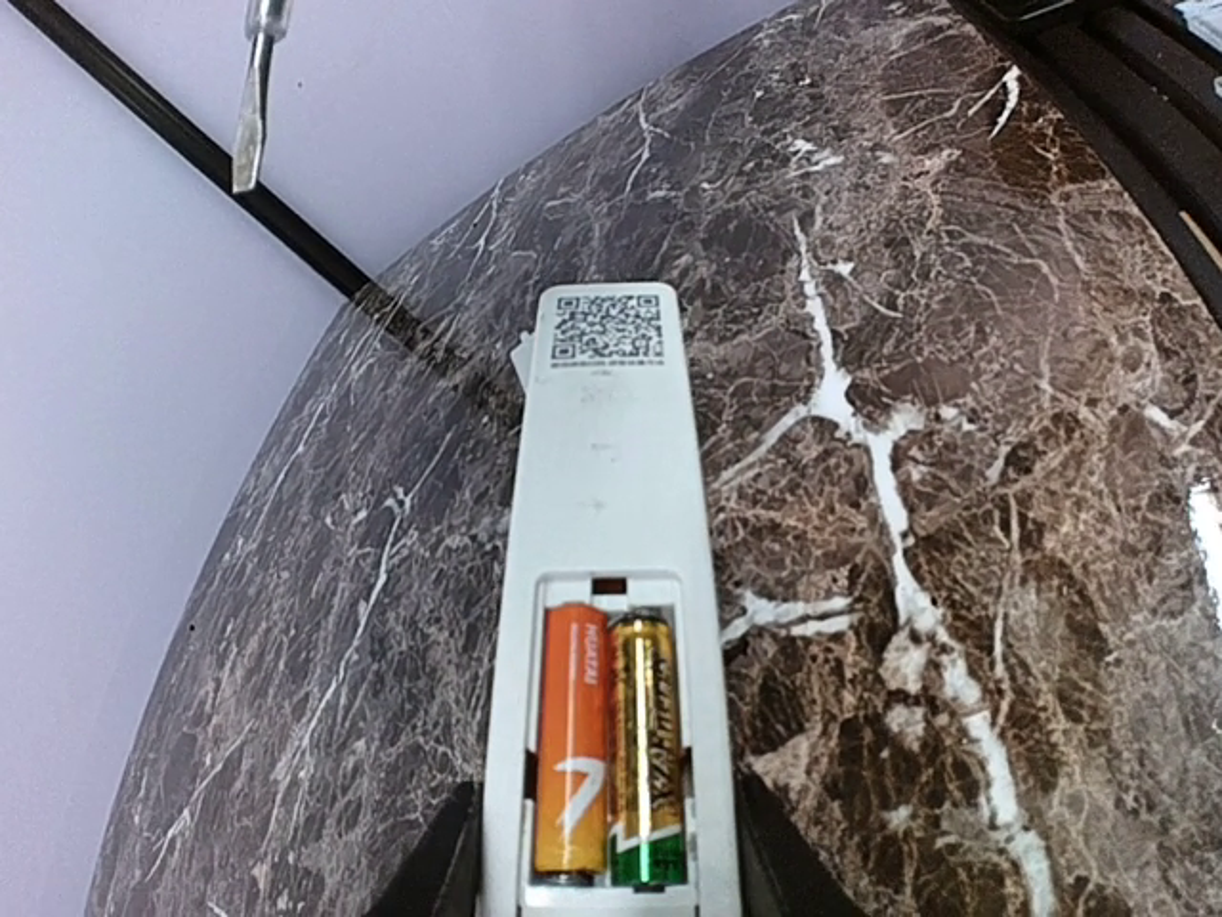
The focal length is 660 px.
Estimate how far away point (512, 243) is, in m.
0.449
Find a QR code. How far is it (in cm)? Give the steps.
Position in the image: (600, 329)
Opposite edges: (553, 331), (660, 329)
Apparent span = sqrt((660 - 553)^2 + (331 - 329)^2) = 107 px
Physical span ≈ 2.5 cm
Distance from the camera = focal length * physical span / apparent span = 660 * 2.5 / 107 = 15.4 cm
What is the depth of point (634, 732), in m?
0.088
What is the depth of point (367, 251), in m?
0.794
